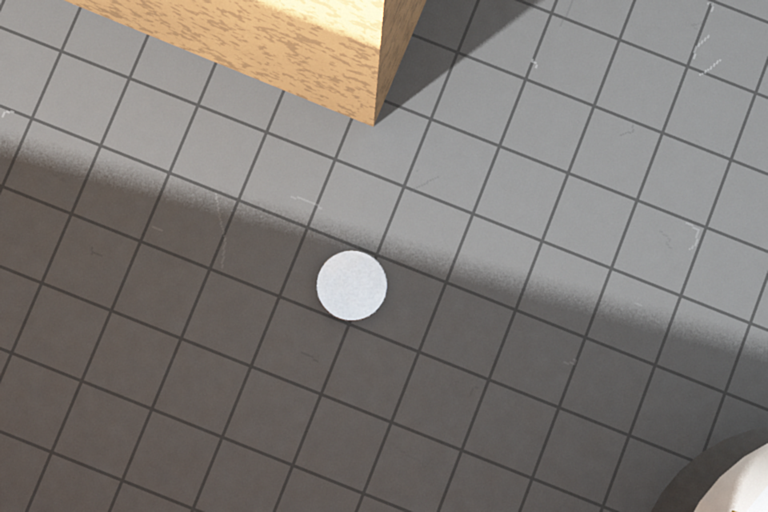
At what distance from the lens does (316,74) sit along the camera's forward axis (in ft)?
1.122

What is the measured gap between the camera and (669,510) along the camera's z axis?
1.141 feet

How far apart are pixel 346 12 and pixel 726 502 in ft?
0.453

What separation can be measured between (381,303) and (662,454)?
8.6 cm

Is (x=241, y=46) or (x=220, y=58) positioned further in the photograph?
(x=220, y=58)

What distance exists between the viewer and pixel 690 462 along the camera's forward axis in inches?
14.37

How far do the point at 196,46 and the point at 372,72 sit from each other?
70mm

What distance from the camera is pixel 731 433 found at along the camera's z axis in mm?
368

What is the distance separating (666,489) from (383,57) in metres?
0.141

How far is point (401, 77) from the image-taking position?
377 millimetres

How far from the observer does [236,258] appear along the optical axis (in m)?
0.370

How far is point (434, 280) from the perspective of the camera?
0.370m

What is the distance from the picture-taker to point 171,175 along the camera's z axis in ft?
1.220

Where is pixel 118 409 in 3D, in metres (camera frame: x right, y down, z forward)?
(-0.071, 0.041, 0.364)

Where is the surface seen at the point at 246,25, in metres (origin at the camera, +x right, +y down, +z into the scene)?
(-0.033, -0.055, 0.322)

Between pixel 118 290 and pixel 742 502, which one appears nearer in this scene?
pixel 742 502

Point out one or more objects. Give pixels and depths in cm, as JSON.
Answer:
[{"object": "coin", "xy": [351, 286], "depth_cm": 36.7}]

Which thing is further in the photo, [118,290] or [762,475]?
[118,290]
